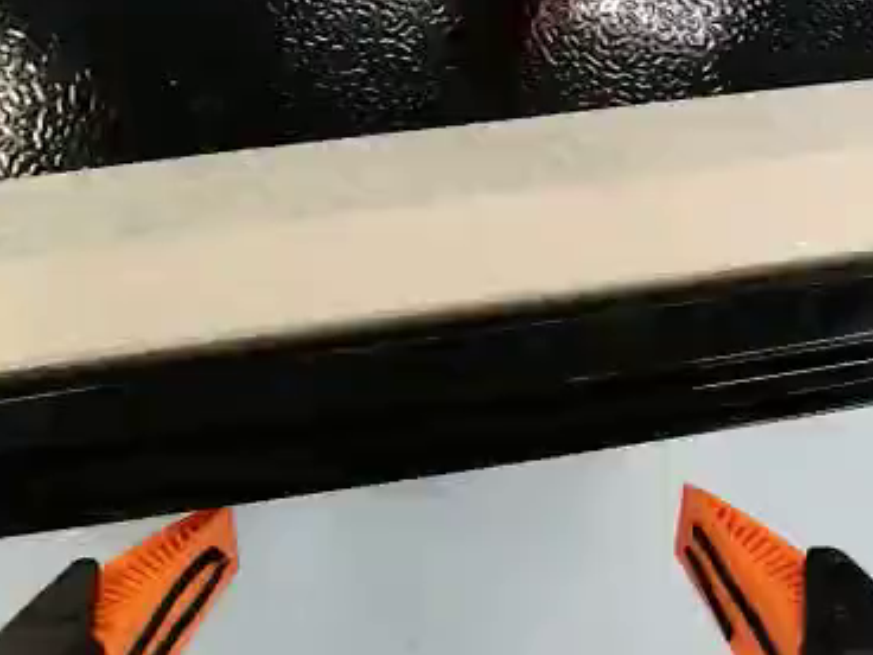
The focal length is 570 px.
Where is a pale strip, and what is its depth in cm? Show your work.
Position in the image: (91, 266)
Endpoints: (465, 127), (490, 306)
Span in pixels = √((490 - 465)² + (306 - 127)²) = 181 px
Physical span ≈ 4.9 cm
Distance = focal length · physical span / span in pixels = 570 · 4.9 / 181 = 15.4 cm
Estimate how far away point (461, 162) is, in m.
0.149
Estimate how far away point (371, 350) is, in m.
0.152
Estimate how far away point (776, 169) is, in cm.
15.3
